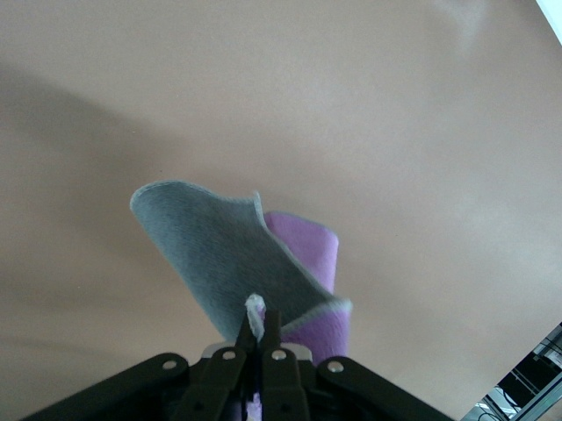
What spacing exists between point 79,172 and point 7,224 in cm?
11.2

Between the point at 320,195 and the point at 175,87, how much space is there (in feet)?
0.898

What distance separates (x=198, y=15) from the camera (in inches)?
15.48

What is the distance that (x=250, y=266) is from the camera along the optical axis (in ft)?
0.641

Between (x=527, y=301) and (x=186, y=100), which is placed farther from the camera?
(x=527, y=301)

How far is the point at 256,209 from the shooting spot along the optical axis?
0.212 meters

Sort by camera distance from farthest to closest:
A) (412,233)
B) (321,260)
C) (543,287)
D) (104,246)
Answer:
(543,287), (412,233), (104,246), (321,260)

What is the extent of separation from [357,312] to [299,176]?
36.5cm

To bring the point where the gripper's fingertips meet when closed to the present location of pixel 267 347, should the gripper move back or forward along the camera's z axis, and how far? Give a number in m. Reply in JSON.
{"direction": "back", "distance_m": 0.037}

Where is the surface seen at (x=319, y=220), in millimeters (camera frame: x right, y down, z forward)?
(61, 11, 588)

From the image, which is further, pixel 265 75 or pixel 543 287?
pixel 543 287

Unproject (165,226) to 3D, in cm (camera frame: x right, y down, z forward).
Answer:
(-7.2, 0.8, 20.6)

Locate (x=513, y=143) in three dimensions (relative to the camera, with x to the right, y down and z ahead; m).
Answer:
(0.449, -0.139, 0.660)

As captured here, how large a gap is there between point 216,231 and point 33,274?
41.1 centimetres

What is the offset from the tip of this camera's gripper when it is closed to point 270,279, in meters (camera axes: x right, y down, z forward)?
(0.003, -0.026, 0.027)

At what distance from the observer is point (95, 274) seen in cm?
49.8

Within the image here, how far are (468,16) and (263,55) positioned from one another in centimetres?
32.4

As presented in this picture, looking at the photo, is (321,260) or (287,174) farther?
(287,174)

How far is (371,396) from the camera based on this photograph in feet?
0.314

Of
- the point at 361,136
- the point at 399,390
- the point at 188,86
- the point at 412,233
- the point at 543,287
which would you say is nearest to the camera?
the point at 399,390

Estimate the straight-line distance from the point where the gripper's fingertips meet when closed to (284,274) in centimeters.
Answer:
4.1

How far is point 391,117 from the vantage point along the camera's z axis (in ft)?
1.779

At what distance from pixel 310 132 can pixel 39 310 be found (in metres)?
0.476

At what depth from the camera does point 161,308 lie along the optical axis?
1.848ft

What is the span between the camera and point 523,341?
108.8cm

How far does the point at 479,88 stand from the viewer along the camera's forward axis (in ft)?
1.884

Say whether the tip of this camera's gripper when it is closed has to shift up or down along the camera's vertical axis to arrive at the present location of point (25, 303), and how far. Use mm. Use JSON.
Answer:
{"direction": "down", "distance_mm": 65}
